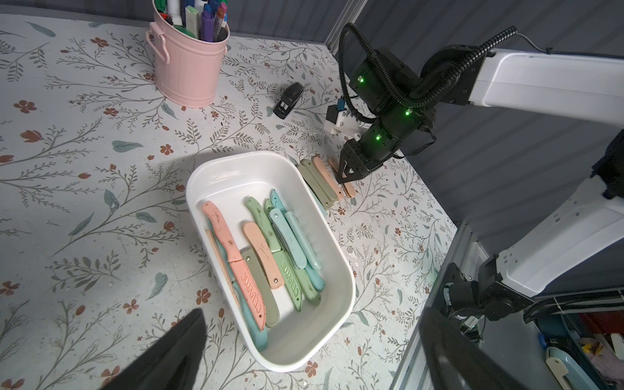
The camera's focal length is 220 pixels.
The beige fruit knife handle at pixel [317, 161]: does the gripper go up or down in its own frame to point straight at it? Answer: Down.
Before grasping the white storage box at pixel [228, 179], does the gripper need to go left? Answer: Yep.
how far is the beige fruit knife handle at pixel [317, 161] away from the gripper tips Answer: 38.6 centimeters.
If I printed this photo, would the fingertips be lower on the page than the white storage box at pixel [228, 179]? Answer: Yep.
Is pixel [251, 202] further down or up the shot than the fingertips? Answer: Up.
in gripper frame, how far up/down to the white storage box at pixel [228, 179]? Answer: 3.9 centimeters down.
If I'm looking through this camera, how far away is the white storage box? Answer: 32.3 centimeters.
